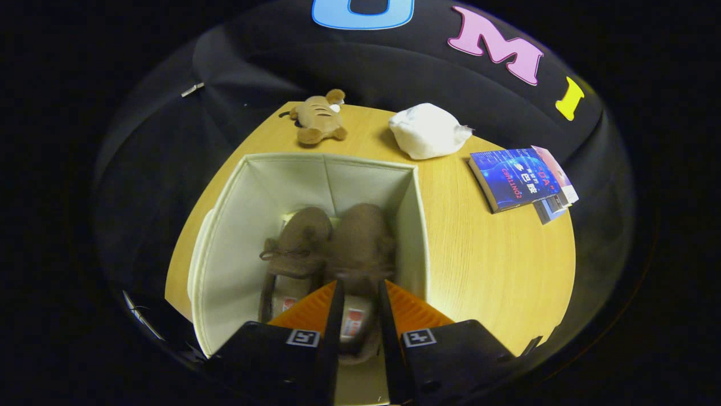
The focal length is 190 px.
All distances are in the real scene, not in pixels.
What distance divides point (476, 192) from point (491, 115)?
0.388m

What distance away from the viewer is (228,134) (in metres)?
0.619

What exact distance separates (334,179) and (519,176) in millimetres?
440

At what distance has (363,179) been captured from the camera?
0.199 metres

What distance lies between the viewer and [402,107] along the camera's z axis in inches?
21.81

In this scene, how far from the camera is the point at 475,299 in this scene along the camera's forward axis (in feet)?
0.813

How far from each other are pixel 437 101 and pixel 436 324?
657 mm

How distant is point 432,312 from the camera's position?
0.082m

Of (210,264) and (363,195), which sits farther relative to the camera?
(363,195)

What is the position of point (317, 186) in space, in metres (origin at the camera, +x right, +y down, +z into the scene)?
(-0.052, -0.023, 0.218)

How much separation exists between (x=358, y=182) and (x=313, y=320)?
160 millimetres

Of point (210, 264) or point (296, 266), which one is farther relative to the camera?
point (296, 266)

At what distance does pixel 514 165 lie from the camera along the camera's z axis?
349 millimetres

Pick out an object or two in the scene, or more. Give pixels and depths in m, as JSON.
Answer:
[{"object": "desk", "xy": [497, 265], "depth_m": 0.281}, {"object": "open storage box", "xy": [235, 225], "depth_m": 0.169}]

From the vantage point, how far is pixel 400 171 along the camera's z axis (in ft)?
0.589

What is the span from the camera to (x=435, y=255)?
297 mm

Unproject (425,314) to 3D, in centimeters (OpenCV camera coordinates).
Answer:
(3.7, 7.1, 8.3)

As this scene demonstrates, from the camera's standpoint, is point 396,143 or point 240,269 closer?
point 240,269
